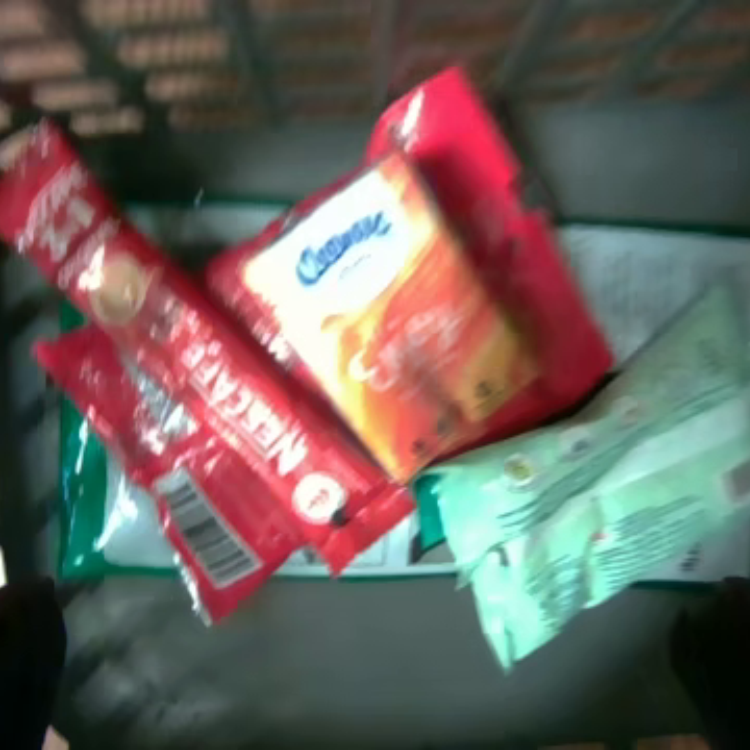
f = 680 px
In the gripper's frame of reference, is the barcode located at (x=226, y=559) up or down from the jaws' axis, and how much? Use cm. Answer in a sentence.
In the gripper's frame, the vertical correction needed to align with the barcode located at (x=226, y=559) is 7.9cm down.
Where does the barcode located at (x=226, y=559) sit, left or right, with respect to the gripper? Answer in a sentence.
The barcode located at (x=226, y=559) is positioned to the gripper's left.
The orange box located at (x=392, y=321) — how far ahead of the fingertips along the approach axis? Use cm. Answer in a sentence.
The remaining forward travel before the fingers are even with the orange box located at (x=392, y=321) is 9.4cm.
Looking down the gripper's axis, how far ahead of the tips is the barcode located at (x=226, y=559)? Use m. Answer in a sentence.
To be level with the barcode located at (x=226, y=559), the gripper must still advance 0.102m.
